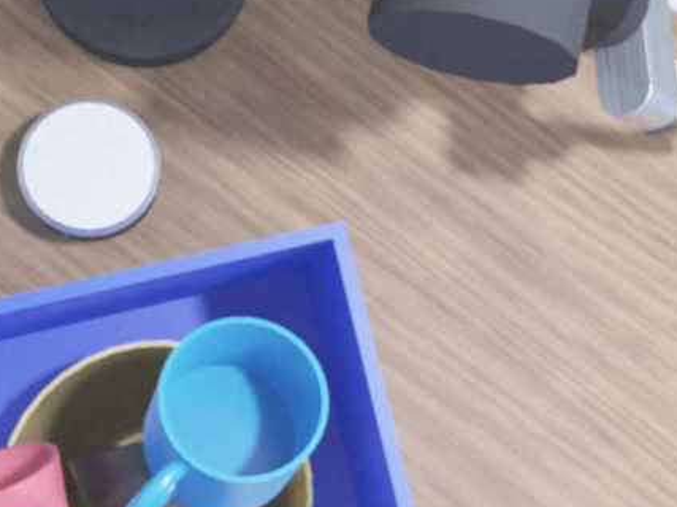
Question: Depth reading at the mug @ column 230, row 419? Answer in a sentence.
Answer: The camera sees the mug @ column 230, row 419 at a depth of 81.2 cm.

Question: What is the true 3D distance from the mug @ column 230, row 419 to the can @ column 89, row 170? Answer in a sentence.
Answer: The segment joining the mug @ column 230, row 419 and the can @ column 89, row 170 has a length of 17.9 cm.

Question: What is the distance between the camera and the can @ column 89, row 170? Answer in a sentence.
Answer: The can @ column 89, row 170 has a depth from the camera of 87.1 cm.

